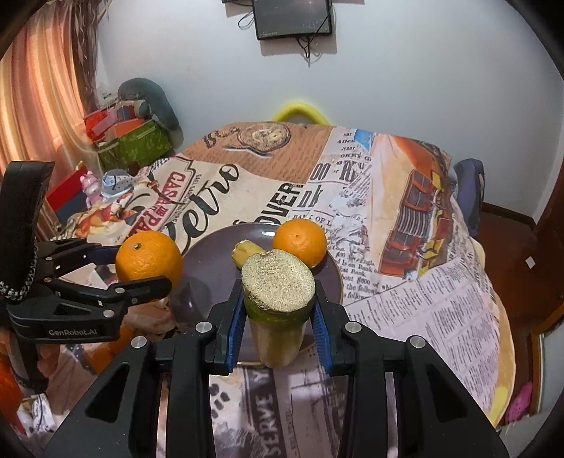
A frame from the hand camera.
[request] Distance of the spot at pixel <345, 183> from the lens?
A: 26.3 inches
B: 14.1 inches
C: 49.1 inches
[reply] B
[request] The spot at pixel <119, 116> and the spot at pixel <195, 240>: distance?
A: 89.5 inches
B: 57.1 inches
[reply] B
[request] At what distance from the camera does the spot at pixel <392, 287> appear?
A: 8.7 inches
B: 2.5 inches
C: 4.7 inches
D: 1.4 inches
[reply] A
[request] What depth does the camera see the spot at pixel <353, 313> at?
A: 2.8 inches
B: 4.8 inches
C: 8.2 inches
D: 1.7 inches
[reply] C
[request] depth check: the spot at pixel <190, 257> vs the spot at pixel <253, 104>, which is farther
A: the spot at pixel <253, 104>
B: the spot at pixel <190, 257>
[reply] A
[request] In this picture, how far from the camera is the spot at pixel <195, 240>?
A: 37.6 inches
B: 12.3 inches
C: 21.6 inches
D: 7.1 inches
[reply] B
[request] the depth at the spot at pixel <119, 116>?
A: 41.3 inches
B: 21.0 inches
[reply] A
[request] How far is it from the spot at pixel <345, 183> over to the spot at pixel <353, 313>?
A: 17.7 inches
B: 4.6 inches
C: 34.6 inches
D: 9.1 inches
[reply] D
